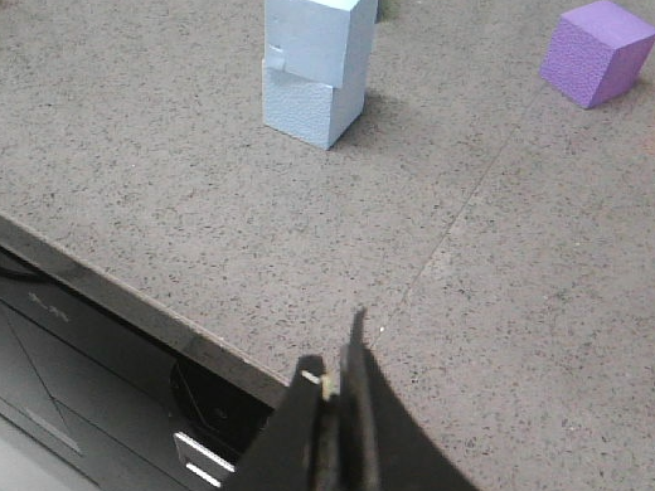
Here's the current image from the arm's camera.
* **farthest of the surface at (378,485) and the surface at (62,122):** surface at (62,122)
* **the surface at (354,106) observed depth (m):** 0.492
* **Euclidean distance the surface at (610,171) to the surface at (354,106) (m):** 0.207
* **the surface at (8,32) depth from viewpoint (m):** 0.549
